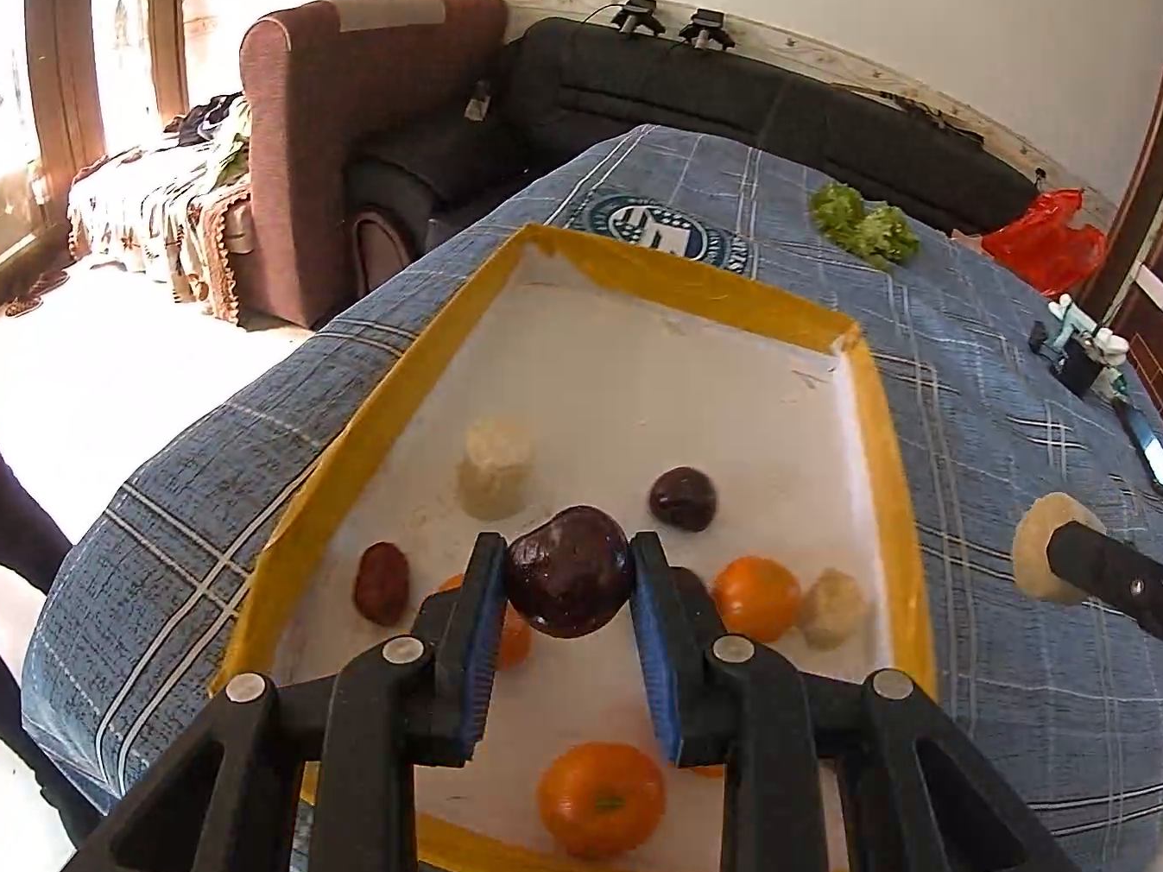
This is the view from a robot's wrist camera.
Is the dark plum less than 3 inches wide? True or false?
True

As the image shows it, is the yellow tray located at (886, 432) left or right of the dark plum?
right

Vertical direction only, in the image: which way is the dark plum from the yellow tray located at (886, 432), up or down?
down

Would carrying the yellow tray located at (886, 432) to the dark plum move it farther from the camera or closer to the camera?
closer

